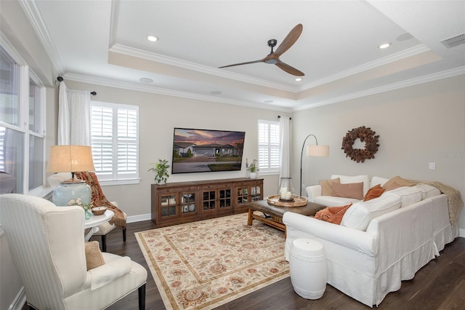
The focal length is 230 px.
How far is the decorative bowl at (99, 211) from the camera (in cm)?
250.6
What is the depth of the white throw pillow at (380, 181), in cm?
456.8
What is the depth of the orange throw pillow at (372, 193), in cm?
347.9
